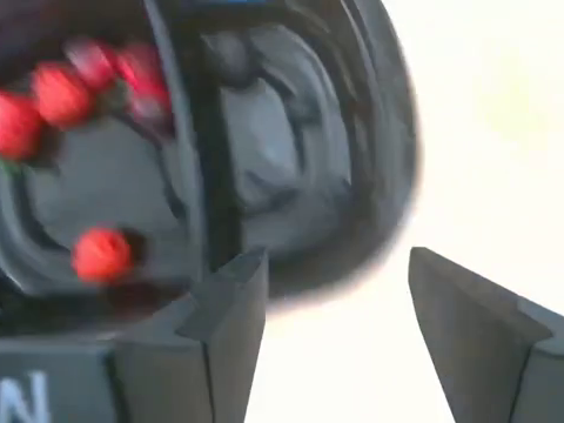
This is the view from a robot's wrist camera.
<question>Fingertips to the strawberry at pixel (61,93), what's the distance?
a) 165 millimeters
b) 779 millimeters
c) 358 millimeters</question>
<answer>a</answer>
